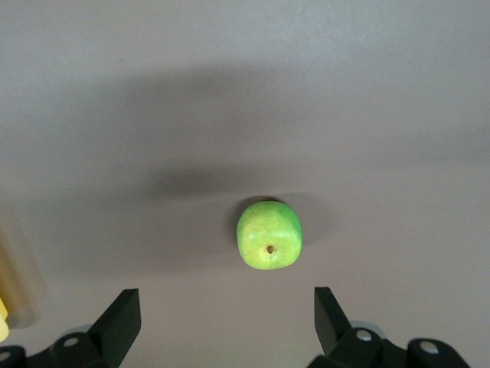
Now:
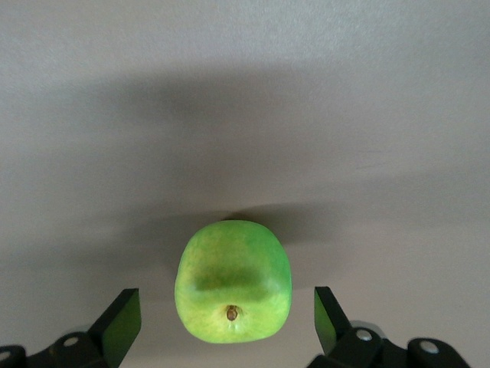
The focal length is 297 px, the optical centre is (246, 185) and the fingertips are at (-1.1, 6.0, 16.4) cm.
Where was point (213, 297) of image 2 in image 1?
[262, 239]
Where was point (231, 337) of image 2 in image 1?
[269, 264]
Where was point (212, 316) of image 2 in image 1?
[260, 250]
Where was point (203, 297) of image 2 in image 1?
[256, 239]
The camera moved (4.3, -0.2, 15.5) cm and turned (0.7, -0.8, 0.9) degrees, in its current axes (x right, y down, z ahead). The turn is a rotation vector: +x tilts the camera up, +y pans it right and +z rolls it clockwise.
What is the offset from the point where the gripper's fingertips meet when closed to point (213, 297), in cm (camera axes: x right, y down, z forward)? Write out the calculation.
Same point in image 1: (262, 239)
Lens distortion: small
Without the rotation = (262, 239) rotated by (-0.7, 0.8, -0.9) degrees = (267, 243)
Shift in x = 267 − 213 = 54 px
Pixels from centre = 267 − 246 = 21 px
Depth = (focal length × move right − pixels from centre × move ahead) / shift = (297 × 4.3 − 21 × 15.5) / 54 = (1277.1 − 325.5) / 54 = 951.6 / 54 = 17.6 cm
Right of the camera = (x − centre x) × depth / focal length = (213 − 246) × 17.6 / 297 = -2.0 cm
Down from the camera = (y − centre y) × depth / focal length = (297 − 185) × 17.6 / 297 = 6.6 cm
From the fingertips = (right, down, depth) − fingertips = (-2.0, 6.6, 17.6) − (-1.1, 6.0, 16.4) = (-0.9, 0.6, 1.2) cm
Between the fingers? maybe
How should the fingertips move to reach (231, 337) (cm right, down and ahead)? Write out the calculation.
Same point in image 1: (269, 264)
Lens distortion: small
Without the rotation = (269, 264) rotated by (-0.7, 0.8, -0.9) degrees = (275, 268)
Shift in y = 268 − 337 = -69 px
Pixels from centre = 268 − 185 = 83 px
Depth = (focal length × move down − pixels from centre × move ahead) / shift = (297 × (-0.2) − 83 × 15.5) / (-69) = (-59.4 − 1286.5) / (-69) = -1345.9 / (-69) = 19.5 cm
Right of the camera = (x − centre x) × depth / focal length = (231 − 246) × 19.5 / 297 = -1.0 cm
Down from the camera = (y − centre y) × depth / focal length = (337 − 185) × 19.5 / 297 = 10.0 cm
From the fingertips = (right, down, depth) − fingertips = (-1.0, 10.0, 19.5) − (-1.1, 6.0, 16.4) = (0.1, 4.0, 3.1) cm
Between the fingers? no
